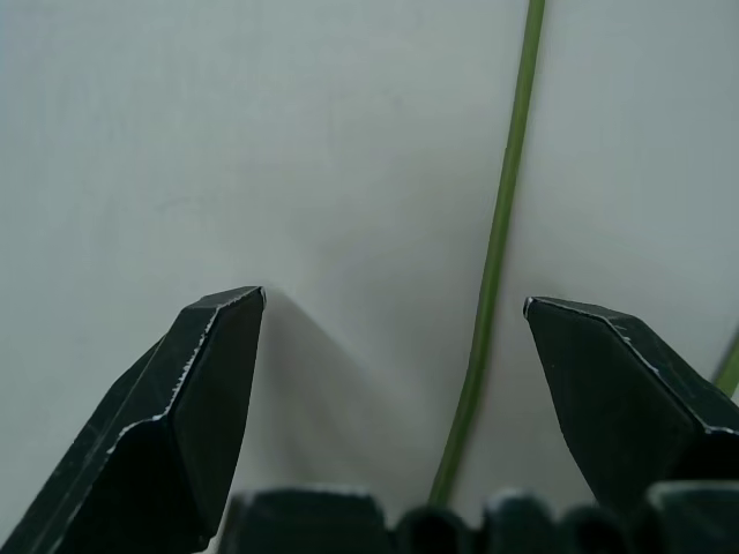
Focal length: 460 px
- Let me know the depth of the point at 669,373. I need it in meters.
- 0.06 m.
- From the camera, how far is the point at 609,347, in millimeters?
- 71 mm.
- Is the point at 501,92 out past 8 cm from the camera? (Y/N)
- Y.
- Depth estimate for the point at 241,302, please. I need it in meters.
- 0.08 m.
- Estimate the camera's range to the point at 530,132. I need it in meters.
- 0.13 m.
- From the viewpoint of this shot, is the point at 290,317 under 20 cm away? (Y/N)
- Y.
